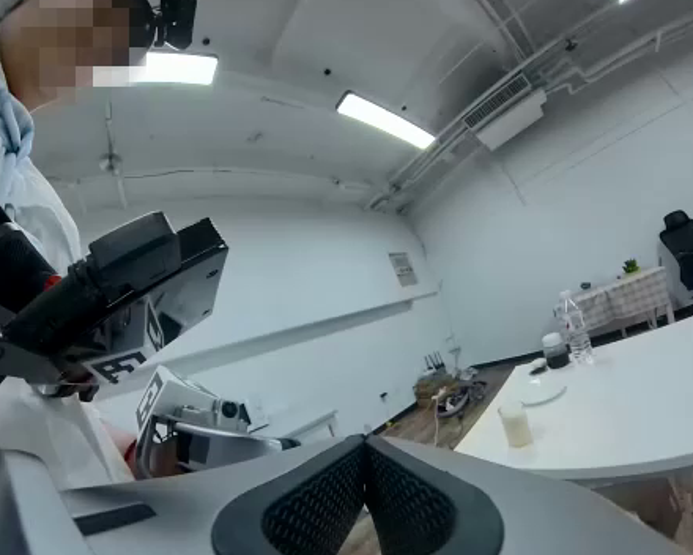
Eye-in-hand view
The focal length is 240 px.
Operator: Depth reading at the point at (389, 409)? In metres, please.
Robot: About 2.50 m
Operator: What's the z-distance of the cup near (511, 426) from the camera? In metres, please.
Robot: About 0.32 m
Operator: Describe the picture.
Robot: A wide-angle view past black gripper jaws shows a white-walled room with a white table holding a bottle, a cup and a few other items, while a person with handheld equipment stands at the left.
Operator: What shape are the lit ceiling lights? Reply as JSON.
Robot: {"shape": "rectangular"}
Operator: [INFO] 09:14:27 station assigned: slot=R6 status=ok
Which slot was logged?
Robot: The logged slot is R6.
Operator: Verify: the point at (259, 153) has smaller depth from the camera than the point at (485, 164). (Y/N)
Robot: Y
